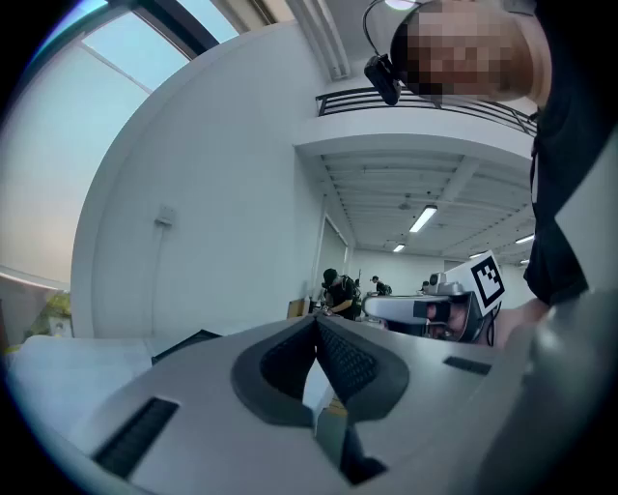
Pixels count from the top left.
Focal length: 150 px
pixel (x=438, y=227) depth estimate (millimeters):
2828
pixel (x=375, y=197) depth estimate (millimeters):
2526
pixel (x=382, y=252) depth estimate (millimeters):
4955
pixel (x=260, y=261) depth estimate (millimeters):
1164
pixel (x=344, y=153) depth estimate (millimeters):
1735
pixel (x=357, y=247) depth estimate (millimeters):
5275
